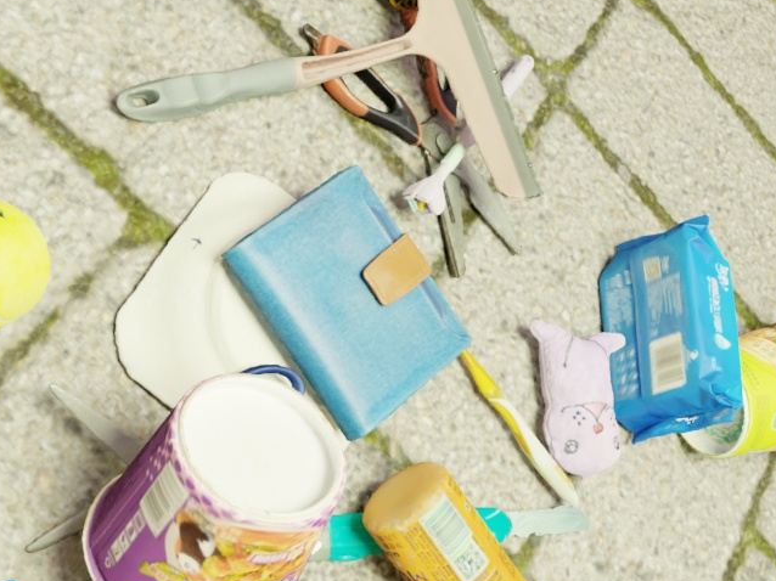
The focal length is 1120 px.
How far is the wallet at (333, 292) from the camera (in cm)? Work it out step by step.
Edges: (286, 208), (413, 395)
Actual size across the view ≈ 13.2 cm
Size in the image = √((413 - 286)² + (395 - 208)²) = 226 px
Depth = focal length × actual size / size in the image = 1120 × 13.2 / 226 = 65.4 cm
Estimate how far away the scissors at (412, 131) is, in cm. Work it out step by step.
Edges: (344, 41), (451, 276)
Actual size across the view ≈ 18.1 cm
Size in the image = √((451 - 344)² + (276 - 41)²) = 258 px
Depth = focal length × actual size / size in the image = 1120 × 18.1 / 258 = 78.6 cm
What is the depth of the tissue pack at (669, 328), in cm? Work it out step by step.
Edges: (655, 233), (685, 433)
Actual size across the view ≈ 14.6 cm
Size in the image = √((685 - 655)² + (433 - 233)²) = 202 px
Depth = focal length × actual size / size in the image = 1120 × 14.6 / 202 = 81.0 cm
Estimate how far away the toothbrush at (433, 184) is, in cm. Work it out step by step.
Edges: (534, 61), (409, 207)
Actual size across the view ≈ 13.5 cm
Size in the image = √((534 - 409)² + (207 - 61)²) = 192 px
Depth = focal length × actual size / size in the image = 1120 × 13.5 / 192 = 78.8 cm
